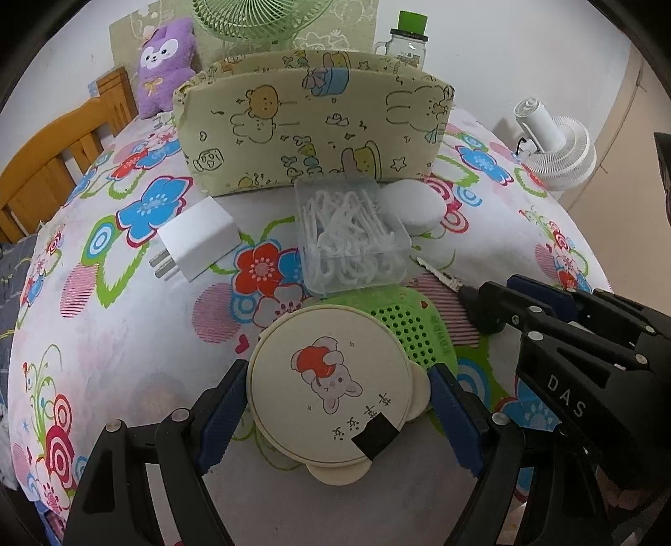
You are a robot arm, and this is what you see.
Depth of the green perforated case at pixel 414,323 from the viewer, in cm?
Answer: That's 13.8 cm.
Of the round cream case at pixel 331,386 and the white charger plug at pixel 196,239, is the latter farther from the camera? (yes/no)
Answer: Yes.
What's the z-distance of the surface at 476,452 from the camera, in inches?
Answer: 2.4 in from the camera.
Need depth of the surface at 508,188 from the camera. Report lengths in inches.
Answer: That's 9.5 in.
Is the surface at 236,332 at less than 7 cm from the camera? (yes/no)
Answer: No.
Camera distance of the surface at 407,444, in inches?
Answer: It's about 4.4 in away.
